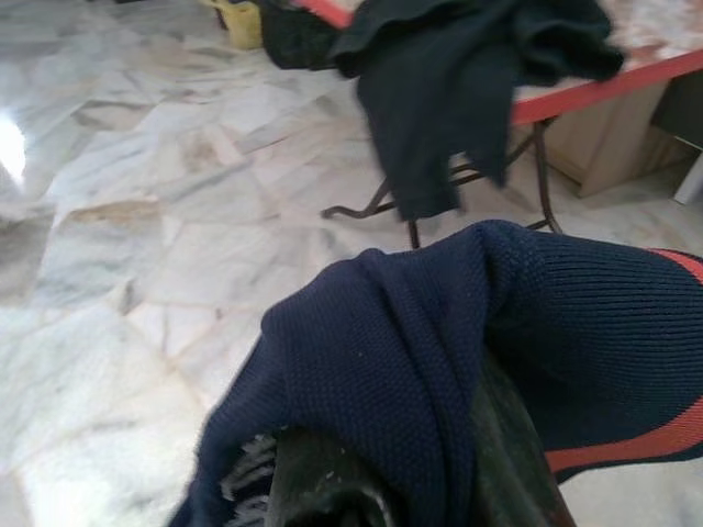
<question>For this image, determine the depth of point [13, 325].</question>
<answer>40.4in</answer>
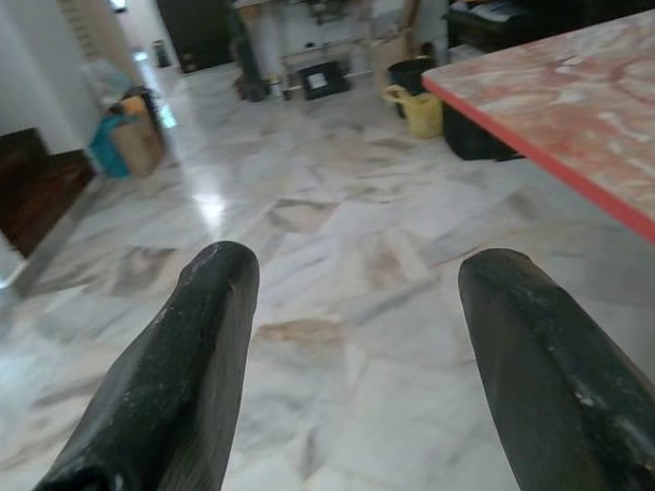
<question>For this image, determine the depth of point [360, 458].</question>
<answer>35.9in</answer>
